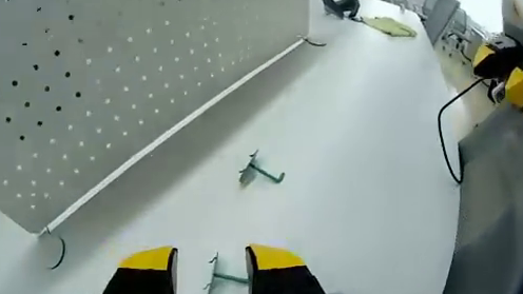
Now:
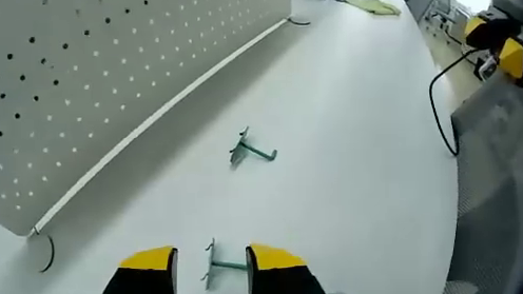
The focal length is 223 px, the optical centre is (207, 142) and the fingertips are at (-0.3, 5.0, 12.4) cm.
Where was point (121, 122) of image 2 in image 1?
[139, 136]
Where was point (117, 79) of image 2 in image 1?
[137, 95]
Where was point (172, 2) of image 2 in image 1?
[192, 22]
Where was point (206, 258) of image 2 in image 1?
[209, 271]
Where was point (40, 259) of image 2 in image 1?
[50, 257]
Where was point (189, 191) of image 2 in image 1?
[198, 206]
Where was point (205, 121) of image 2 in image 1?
[218, 141]
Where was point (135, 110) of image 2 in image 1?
[153, 125]
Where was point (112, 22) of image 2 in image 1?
[134, 41]
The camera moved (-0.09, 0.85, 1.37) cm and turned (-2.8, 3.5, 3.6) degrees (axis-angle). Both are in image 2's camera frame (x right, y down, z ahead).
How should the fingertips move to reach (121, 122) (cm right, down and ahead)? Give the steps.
In image 1: (139, 136)
Lens distortion: small
With the camera's turn undone = (139, 136) rotated by (2.8, -3.5, -3.6) degrees = (123, 130)
Disparity in y = 130 - 122 = 8 px, too small to triangulate
Estimated depth ≈ 26.2 cm
Right of the camera ≈ -10.6 cm
Down from the camera ≈ -2.5 cm
From the fingertips = (right, down, depth) - fingertips = (-10.6, -2.5, 26.2) - (-0.3, 5.0, 12.4) = (-10.3, -7.5, 13.8) cm
Between the fingers? no
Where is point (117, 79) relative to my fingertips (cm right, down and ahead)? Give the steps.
In image 1: (137, 95)
Lens distortion: small
With the camera's turn undone = (137, 95) rotated by (2.8, -3.5, -3.6) degrees = (118, 87)
Disparity in y = 87 - 79 = 8 px, too small to triangulate
Estimated depth ≈ 23.3 cm
Right of the camera ≈ -10.2 cm
Down from the camera ≈ -7.2 cm
From the fingertips = (right, down, depth) - fingertips = (-10.2, -7.2, 23.3) - (-0.3, 5.0, 12.4) = (-9.9, -12.2, 10.9) cm
Between the fingers? no
